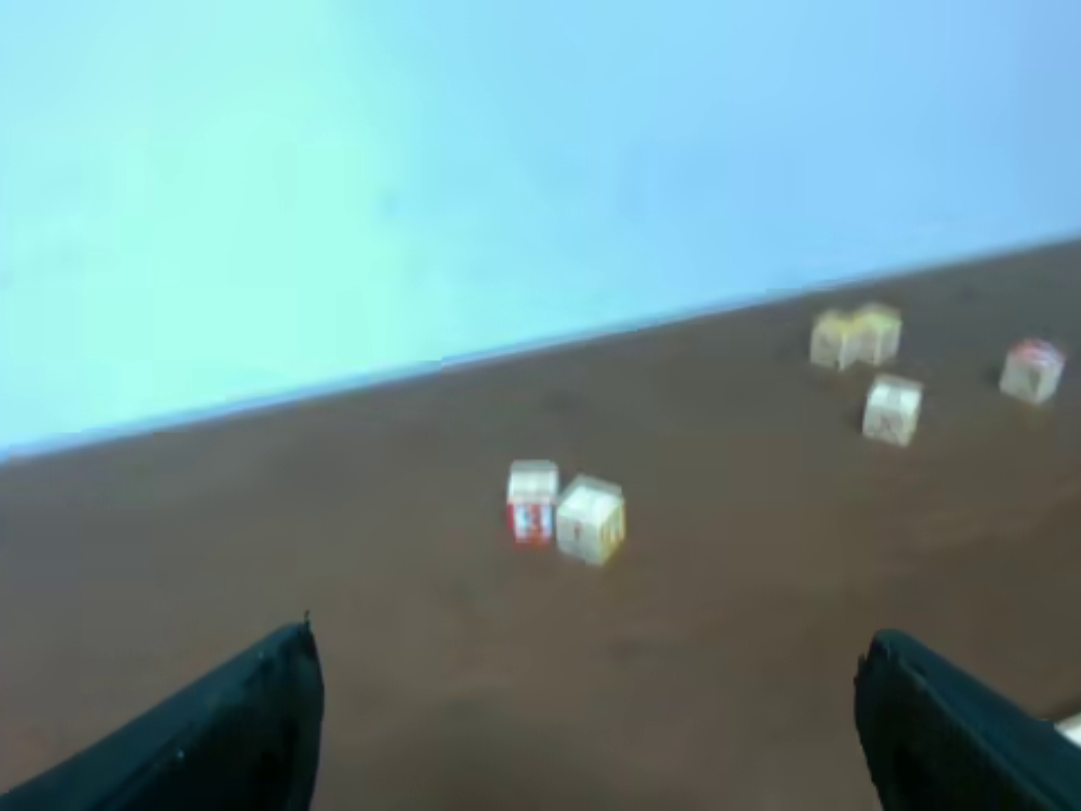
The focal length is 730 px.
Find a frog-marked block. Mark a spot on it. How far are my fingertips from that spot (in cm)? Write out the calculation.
Where the fingertips would meet: pixel (584, 666), depth ≈ 9.5 cm
Frog-marked block: pixel (593, 503), depth ≈ 42.0 cm
Ahead = object depth − fingertip depth = 42.0 − 9.5 = 32.5 cm
Right of the fingertips ≈ 0.2 cm
Down from the fingertips ≈ 2.1 cm
Distance = √(ahead² + right² + down²) = √(32.5² + 0.2² + 2.1²) = 32.6 cm
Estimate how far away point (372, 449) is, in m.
0.531
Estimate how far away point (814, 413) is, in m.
0.538
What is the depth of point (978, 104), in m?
0.681
